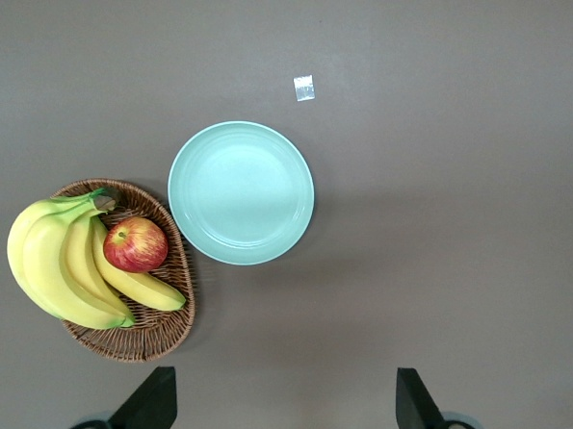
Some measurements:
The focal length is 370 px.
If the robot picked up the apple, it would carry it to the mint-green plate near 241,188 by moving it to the right in the frame.
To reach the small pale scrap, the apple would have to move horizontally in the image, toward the right.
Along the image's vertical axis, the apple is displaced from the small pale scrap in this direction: down.
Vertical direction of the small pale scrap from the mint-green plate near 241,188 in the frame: up
